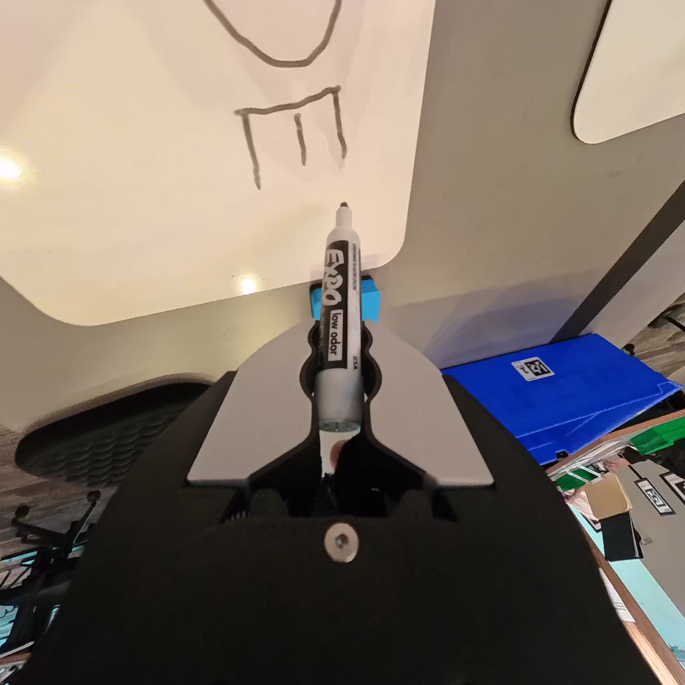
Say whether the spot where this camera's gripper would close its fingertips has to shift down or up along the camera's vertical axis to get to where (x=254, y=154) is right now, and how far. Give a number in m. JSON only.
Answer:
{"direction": "up", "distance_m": 0.085}

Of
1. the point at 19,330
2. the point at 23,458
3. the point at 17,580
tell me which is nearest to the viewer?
the point at 19,330

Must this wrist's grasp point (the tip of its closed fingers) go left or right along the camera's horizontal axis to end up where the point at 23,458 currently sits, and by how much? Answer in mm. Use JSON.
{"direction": "left", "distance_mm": 262}

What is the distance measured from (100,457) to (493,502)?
32.8cm

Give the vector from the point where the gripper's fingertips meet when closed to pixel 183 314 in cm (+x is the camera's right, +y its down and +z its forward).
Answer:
(-10.9, -1.1, 5.3)

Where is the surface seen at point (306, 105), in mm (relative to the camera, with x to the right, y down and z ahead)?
(-17, -110, 134)

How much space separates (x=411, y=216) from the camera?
192 mm

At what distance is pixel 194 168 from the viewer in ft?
0.456

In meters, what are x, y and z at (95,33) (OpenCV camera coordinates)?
(-0.088, -0.110, 0.102)

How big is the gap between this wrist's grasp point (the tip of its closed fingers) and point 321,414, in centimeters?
6.0

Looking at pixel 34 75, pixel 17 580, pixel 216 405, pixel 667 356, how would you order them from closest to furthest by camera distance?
pixel 216 405 < pixel 34 75 < pixel 17 580 < pixel 667 356

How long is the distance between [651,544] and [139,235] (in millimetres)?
6342

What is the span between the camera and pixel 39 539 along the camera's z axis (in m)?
1.791

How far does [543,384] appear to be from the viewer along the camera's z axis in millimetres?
335

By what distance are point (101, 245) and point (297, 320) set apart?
0.125m

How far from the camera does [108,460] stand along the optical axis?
0.268 meters

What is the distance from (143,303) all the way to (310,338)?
135mm

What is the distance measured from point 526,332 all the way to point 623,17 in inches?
10.55

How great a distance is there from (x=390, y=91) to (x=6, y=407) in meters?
0.329

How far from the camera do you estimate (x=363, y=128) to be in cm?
14.7

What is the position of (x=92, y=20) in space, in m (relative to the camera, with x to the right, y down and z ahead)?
(-0.087, -0.112, 0.100)

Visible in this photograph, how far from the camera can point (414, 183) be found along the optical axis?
0.578ft

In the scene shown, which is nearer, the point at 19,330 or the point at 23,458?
the point at 19,330

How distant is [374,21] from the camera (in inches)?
4.73

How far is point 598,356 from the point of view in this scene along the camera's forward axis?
0.366m

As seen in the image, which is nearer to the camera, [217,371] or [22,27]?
[22,27]

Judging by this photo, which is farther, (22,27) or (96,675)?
(22,27)
